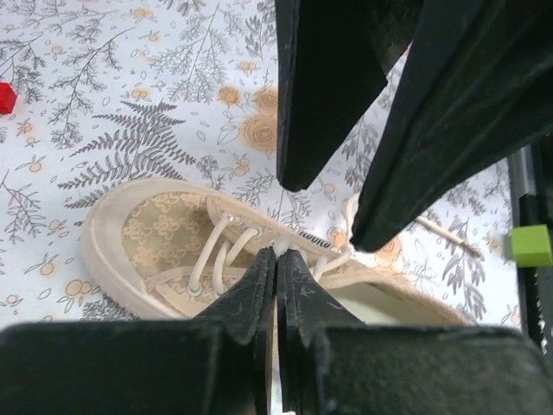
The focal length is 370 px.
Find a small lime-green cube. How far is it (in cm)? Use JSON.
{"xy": [530, 237], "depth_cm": 30.4}
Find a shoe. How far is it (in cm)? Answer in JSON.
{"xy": [174, 238], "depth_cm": 24.0}
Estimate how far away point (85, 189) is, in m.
0.287
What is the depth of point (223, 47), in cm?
38.6
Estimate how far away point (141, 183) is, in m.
0.239
